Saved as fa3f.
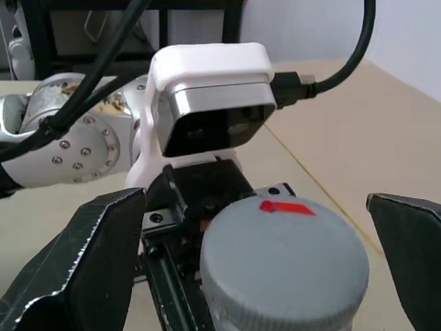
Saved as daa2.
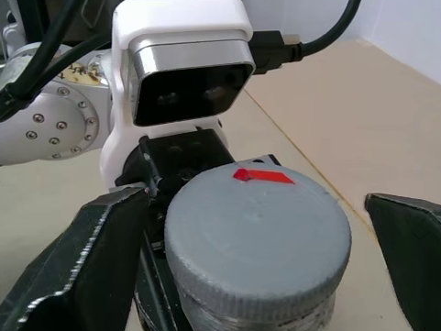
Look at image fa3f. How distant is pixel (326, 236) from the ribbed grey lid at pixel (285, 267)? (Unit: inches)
0.7 inches
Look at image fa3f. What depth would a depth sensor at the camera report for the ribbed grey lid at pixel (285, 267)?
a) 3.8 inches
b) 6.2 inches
a
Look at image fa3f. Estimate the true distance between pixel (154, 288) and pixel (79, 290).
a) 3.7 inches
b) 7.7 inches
a
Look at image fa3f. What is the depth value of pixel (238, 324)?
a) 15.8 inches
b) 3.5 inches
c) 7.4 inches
b
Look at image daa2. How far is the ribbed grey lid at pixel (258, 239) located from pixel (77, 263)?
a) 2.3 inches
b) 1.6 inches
b
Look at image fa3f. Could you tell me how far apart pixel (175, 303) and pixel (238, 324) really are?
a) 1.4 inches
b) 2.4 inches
b
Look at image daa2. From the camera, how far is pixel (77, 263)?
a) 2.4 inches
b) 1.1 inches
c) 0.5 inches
a
